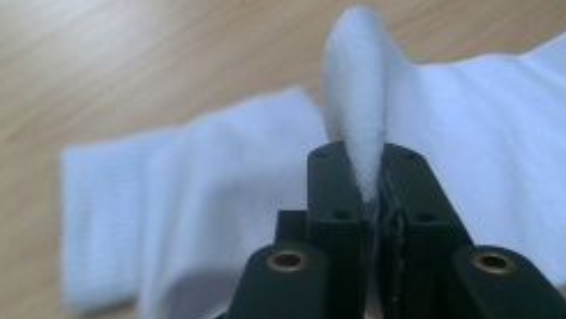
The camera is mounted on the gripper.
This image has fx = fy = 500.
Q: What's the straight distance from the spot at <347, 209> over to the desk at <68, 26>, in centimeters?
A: Just about 22.2 cm.
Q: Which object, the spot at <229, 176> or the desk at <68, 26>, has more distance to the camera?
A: The desk at <68, 26> is deeper.
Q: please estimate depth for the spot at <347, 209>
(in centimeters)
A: Somewhere near 8.7 cm.
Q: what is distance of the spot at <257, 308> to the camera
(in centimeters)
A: I'd estimate 6.6 cm.
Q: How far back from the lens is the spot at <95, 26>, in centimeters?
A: 26.0 cm.
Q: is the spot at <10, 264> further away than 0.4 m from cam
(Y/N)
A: N
